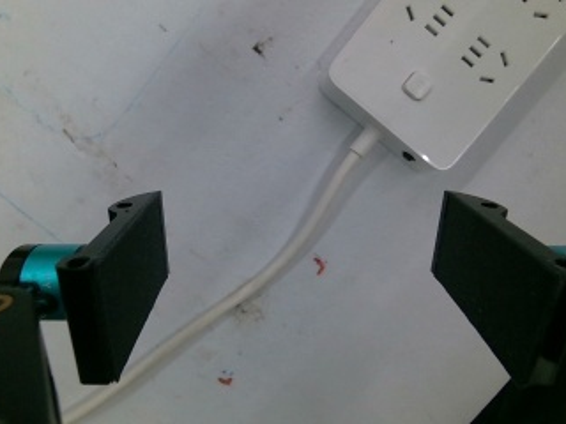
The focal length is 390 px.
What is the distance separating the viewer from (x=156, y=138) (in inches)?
8.98

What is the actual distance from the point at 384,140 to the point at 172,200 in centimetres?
13.0

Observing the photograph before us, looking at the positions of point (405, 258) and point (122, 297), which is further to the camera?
point (405, 258)

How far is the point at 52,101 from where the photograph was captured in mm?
223

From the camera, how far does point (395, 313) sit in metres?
0.243

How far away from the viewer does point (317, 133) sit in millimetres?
232

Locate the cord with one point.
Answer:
[282, 265]

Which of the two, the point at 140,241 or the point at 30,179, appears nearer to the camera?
the point at 140,241

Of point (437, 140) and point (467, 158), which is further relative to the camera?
point (467, 158)

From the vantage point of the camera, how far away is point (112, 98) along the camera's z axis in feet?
0.738

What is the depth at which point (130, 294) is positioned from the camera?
85mm

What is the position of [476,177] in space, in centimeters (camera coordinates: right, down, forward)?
(11.8, -2.1, 23.8)

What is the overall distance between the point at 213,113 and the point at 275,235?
0.082m

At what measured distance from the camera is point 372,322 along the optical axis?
24.3 centimetres

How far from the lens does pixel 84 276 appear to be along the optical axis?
0.227 feet

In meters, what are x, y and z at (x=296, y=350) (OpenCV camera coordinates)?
(0.008, 0.088, 0.243)

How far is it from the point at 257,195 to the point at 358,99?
0.261 ft

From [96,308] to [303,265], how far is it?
0.174 metres
